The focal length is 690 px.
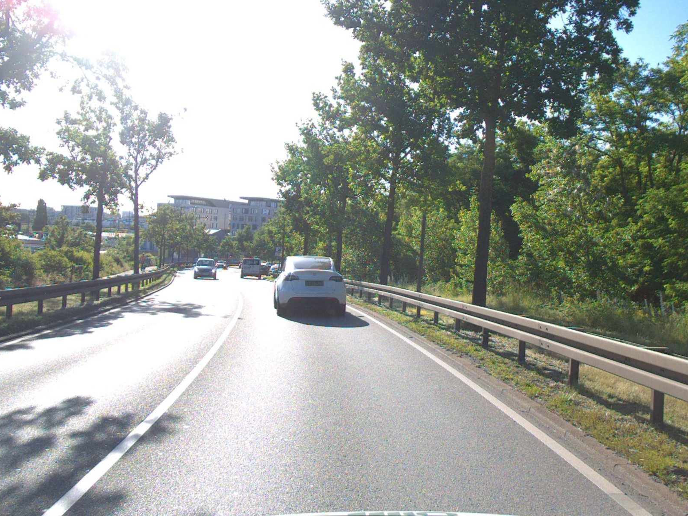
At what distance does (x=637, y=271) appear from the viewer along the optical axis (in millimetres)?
30232

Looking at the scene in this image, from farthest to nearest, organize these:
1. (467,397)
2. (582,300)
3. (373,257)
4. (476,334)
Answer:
(373,257)
(582,300)
(476,334)
(467,397)

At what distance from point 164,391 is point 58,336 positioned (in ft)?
21.5

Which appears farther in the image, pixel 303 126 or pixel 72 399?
pixel 303 126

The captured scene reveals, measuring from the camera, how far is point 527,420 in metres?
6.66

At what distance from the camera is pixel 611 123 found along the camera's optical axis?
3235 centimetres

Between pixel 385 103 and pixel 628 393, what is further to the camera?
pixel 385 103

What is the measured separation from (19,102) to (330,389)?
9878mm

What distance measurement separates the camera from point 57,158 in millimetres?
24985

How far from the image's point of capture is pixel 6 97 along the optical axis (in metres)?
14.0

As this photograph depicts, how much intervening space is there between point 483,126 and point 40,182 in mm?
15747

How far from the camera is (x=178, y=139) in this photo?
128 ft

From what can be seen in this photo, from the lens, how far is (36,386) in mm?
8300

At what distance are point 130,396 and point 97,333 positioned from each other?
6979 millimetres

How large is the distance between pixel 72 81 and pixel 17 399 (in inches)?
416

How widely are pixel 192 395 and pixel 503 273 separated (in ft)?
77.9

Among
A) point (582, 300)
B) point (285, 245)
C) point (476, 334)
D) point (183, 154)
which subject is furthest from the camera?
point (285, 245)

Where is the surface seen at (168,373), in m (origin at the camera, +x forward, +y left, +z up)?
(9.25, 2.31, -1.46)

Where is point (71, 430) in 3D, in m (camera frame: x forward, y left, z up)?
(6.31, 2.44, -1.47)

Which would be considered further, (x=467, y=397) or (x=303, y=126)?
(x=303, y=126)

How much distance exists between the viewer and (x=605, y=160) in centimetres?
3306

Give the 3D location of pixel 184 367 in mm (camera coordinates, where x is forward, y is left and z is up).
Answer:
(9750, 2221, -1452)

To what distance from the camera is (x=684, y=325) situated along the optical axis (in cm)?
1536
